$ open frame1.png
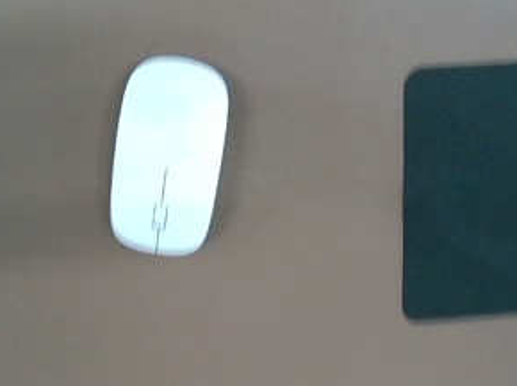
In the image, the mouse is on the left.
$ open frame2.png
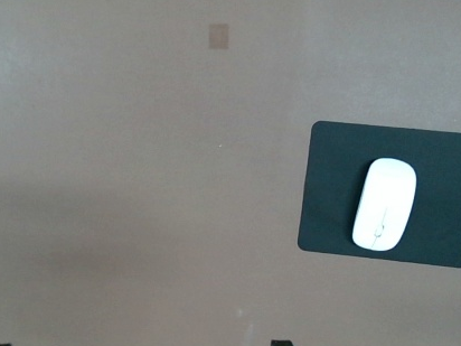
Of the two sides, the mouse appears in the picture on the right.
